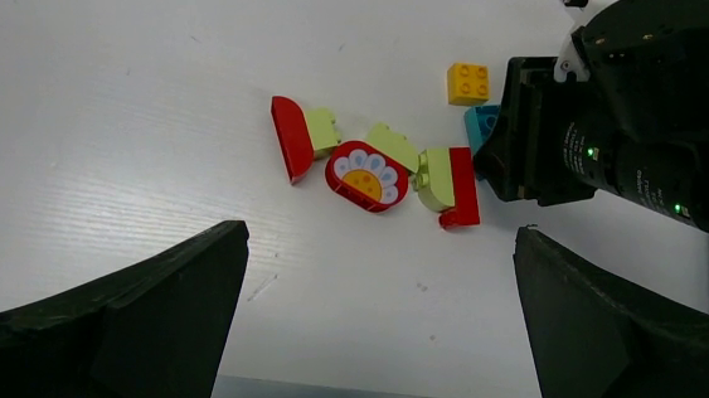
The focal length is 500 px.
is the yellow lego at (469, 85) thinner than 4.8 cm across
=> yes
